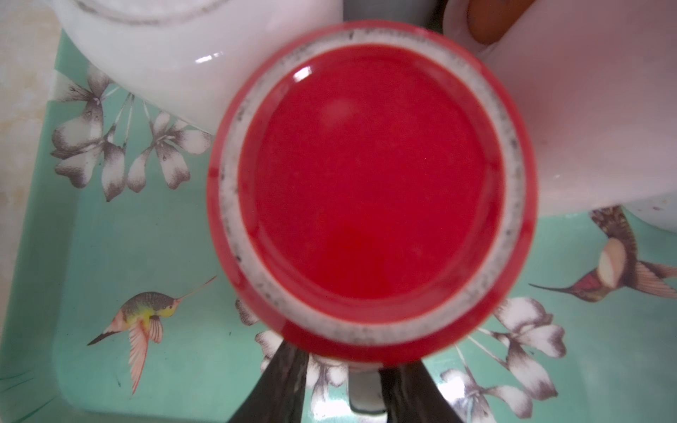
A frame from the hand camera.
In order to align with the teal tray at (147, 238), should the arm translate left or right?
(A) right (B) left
(B)
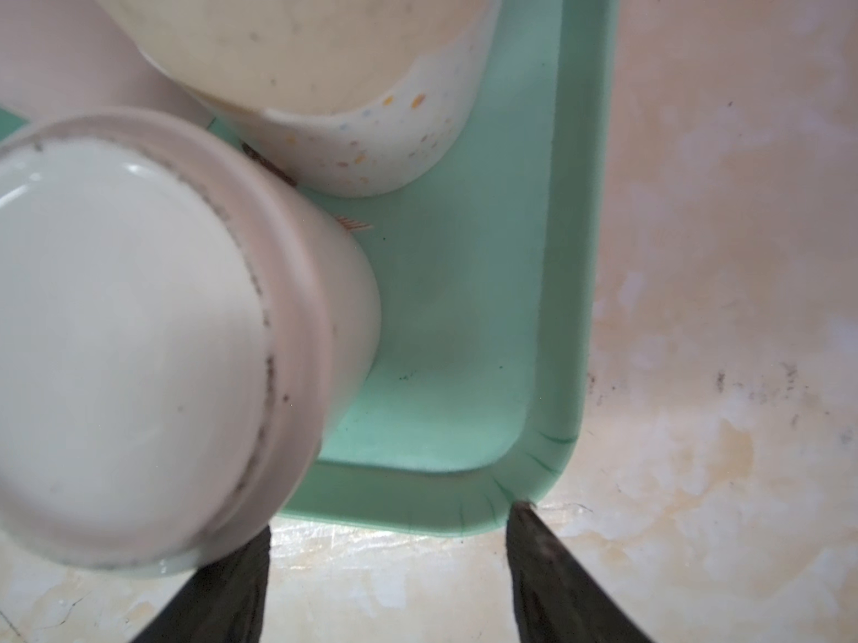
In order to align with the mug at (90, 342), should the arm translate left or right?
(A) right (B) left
(B)
